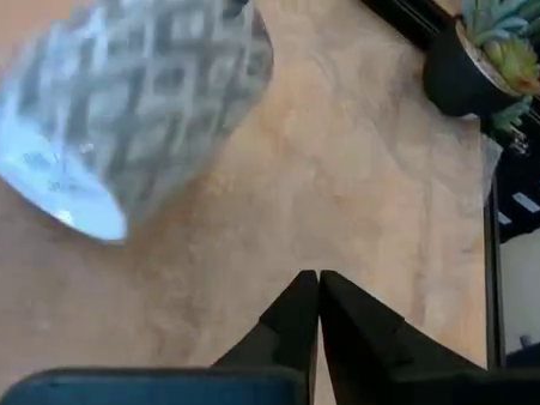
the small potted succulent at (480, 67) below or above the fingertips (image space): above
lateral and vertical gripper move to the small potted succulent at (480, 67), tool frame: 16 centimeters to the right and 7 centimeters up
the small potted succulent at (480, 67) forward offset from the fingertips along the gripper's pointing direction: 26 centimeters
